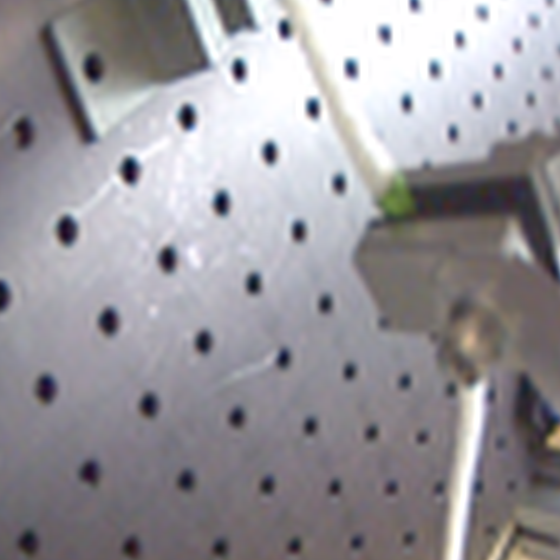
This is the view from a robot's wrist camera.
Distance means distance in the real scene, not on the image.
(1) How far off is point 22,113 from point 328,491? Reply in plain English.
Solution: About 15.8 cm.
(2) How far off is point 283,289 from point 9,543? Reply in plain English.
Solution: About 11.5 cm.
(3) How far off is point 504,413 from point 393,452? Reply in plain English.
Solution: About 9.2 cm.
